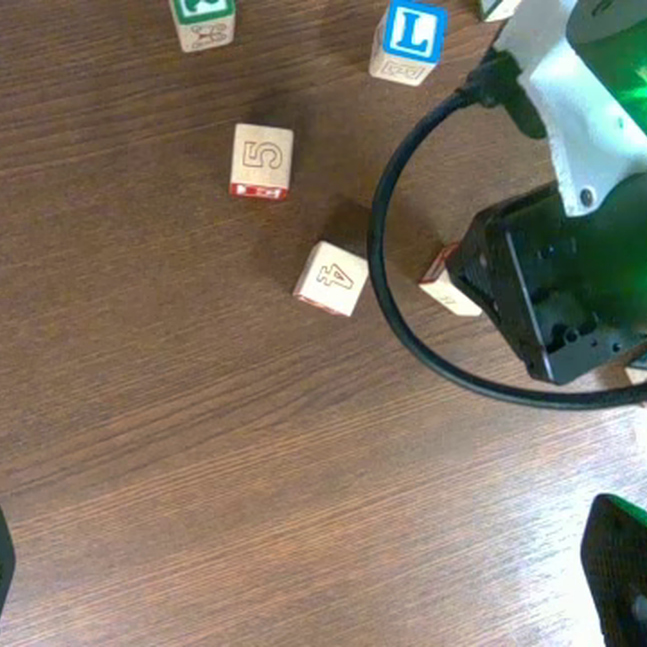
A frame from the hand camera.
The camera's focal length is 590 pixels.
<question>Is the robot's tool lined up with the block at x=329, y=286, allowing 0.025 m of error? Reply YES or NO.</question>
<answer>NO</answer>
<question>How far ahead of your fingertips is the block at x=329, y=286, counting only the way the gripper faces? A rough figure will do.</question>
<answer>0.21 m</answer>
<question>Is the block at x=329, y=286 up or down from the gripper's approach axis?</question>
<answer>down</answer>
